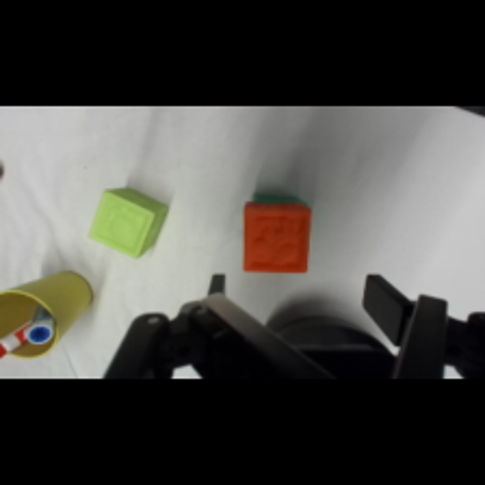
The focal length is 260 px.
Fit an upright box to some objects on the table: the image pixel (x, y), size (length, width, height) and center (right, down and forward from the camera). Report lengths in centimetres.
lime green block: [128, 221]; [6.1, 6.1, 4.9]; [-12.1, -2.5, 29.4] cm

